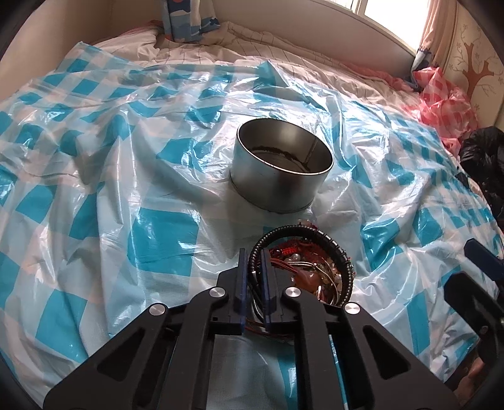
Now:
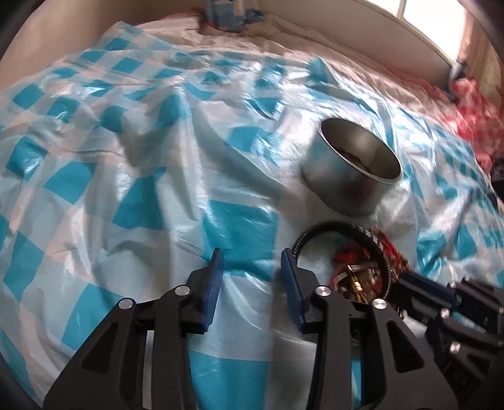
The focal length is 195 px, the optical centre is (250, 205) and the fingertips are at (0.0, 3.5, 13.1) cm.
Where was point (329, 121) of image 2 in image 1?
[250, 123]
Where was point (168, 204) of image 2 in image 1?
[102, 213]
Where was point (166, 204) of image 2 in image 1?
[101, 213]
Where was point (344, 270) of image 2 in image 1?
[275, 265]
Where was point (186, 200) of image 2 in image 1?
[116, 207]
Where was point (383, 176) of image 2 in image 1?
[317, 170]
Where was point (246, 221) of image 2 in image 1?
[169, 225]
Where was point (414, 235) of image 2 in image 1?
[356, 224]
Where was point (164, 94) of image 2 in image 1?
[111, 115]
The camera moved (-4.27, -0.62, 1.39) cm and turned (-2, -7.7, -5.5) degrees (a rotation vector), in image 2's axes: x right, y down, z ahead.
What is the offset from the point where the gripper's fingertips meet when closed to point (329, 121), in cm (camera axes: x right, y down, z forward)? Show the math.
Same point in image 1: (250, 123)
Lens distortion: too large to triangulate
Estimated depth ≈ 17.9 cm
Right of the camera ≈ 8.2 cm
Down from the camera ≈ -8.8 cm
From the fingertips = (right, down, depth) - fingertips = (8.2, -8.8, 17.9) - (0.0, 3.5, 13.1) = (8.2, -12.3, 4.8) cm
Between the fingers? no
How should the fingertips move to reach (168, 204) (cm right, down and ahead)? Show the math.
Same point in image 1: (102, 213)
Lens distortion: too large to triangulate
Estimated depth ≈ 11.3 cm
Right of the camera ≈ -5.1 cm
Down from the camera ≈ -0.1 cm
From the fingertips = (right, down, depth) - fingertips = (-5.1, -0.1, 11.3) - (0.0, 3.5, 13.1) = (-5.1, -3.6, -1.8) cm
Between the fingers? no
